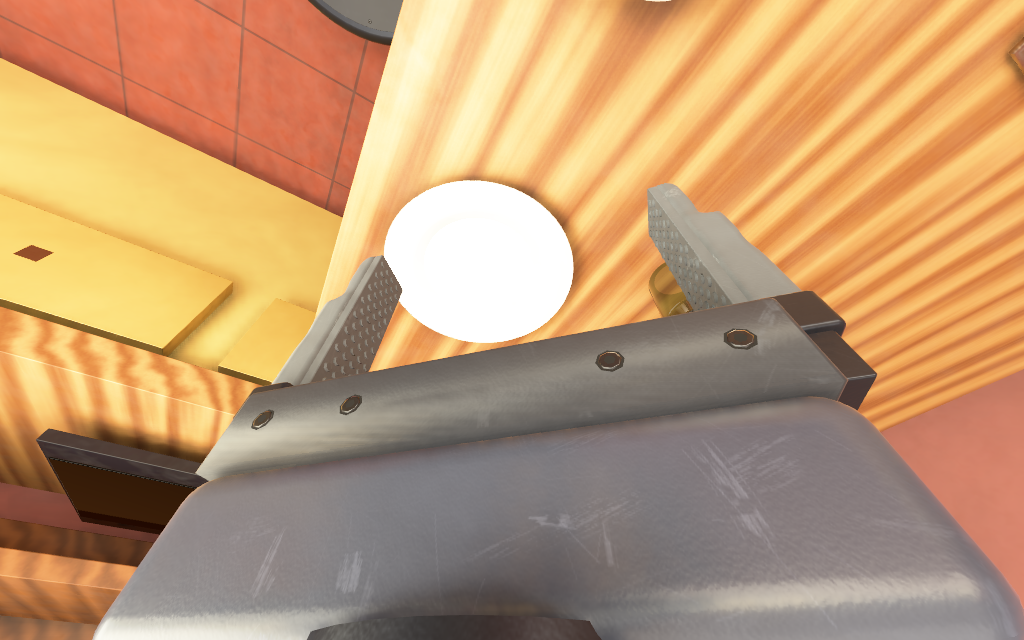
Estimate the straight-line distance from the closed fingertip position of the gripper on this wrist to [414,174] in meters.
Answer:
0.331

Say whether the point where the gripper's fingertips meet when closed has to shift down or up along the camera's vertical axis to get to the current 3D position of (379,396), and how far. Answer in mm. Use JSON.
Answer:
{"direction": "down", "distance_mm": 47}

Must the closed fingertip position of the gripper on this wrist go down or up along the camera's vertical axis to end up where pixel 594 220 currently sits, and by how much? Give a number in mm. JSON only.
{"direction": "up", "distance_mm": 96}

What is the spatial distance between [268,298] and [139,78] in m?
0.916

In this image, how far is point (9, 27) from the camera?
107.8cm

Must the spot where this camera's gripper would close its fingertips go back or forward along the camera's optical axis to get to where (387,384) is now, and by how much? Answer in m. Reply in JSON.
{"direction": "back", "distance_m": 0.080}

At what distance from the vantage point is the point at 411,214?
1.455 ft

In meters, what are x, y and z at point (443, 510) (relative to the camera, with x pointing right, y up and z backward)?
(-0.009, -0.026, -0.049)

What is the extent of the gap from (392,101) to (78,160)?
1.209 meters

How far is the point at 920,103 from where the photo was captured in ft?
1.225

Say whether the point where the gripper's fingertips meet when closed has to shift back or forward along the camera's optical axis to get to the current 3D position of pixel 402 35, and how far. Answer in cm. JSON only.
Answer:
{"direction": "forward", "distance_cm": 19.1}

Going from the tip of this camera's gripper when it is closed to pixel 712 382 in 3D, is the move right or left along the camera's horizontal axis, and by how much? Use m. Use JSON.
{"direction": "right", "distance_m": 0.030}

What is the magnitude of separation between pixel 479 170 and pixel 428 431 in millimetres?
414

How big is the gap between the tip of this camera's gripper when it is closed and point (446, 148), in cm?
31.3

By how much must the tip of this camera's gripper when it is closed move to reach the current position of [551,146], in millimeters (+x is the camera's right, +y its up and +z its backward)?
(45, 164, -253)

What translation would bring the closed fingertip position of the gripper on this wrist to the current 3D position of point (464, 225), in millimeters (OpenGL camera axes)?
(-62, 90, -312)

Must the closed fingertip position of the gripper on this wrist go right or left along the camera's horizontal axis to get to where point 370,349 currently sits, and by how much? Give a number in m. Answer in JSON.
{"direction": "left", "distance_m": 0.053}

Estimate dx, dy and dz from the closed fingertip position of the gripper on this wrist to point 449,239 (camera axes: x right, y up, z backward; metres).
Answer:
(-0.083, 0.075, -0.326)

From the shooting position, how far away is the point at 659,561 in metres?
0.038

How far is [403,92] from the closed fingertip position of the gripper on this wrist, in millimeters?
322
